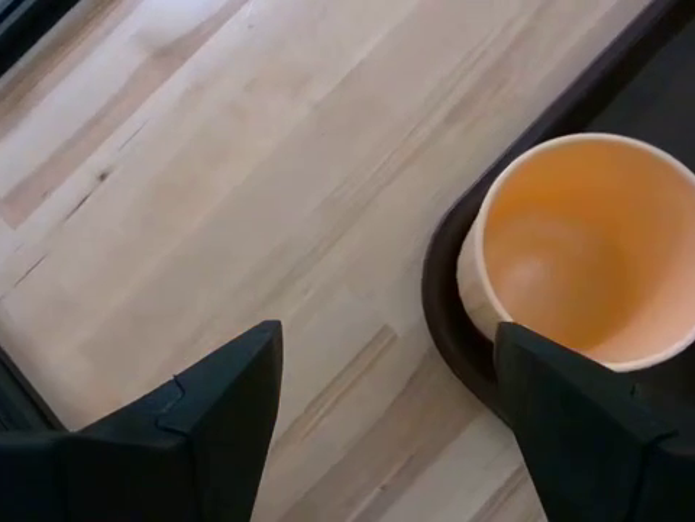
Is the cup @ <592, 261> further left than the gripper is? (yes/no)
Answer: no
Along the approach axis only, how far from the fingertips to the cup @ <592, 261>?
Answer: 130 millimetres
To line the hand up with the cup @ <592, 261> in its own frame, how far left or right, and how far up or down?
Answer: 112 millimetres right / 25 millimetres down
